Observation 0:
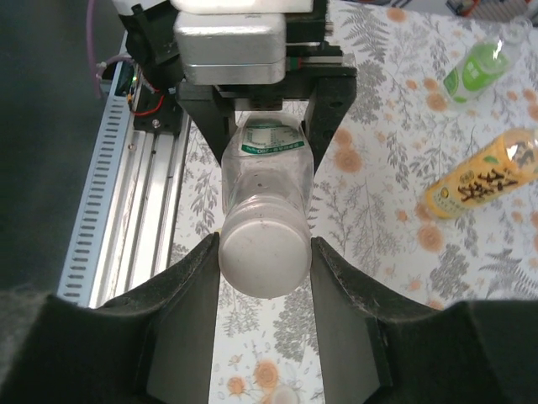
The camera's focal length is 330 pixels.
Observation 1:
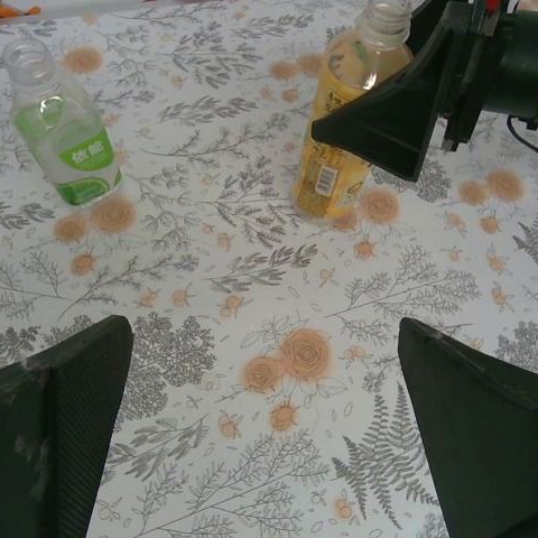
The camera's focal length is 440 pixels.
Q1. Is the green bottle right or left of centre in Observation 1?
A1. left

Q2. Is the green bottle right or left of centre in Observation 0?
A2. right

